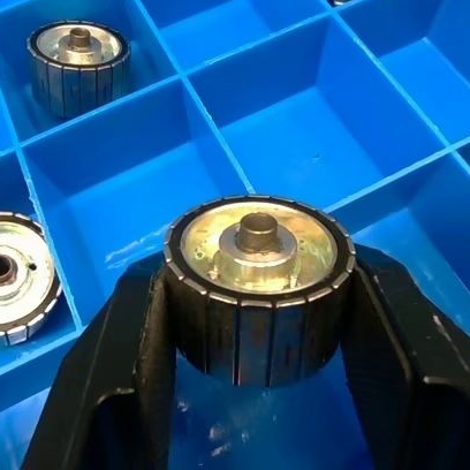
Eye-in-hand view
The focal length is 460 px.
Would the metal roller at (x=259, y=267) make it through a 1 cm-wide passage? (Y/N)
N.
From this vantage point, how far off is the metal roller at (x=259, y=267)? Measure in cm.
8.4 cm.
